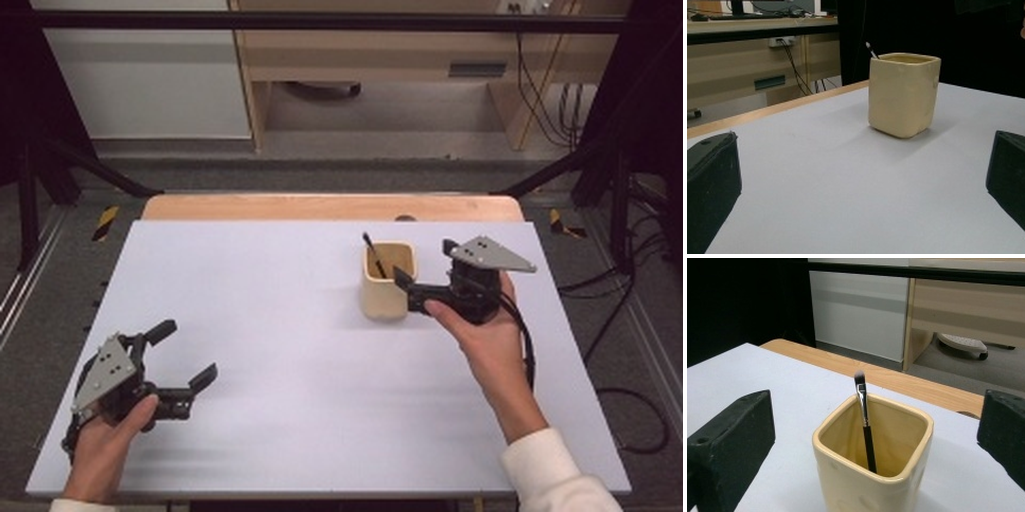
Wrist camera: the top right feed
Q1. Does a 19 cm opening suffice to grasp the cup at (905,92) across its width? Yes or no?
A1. Yes.

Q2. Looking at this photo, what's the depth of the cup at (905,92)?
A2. 34.4 cm.

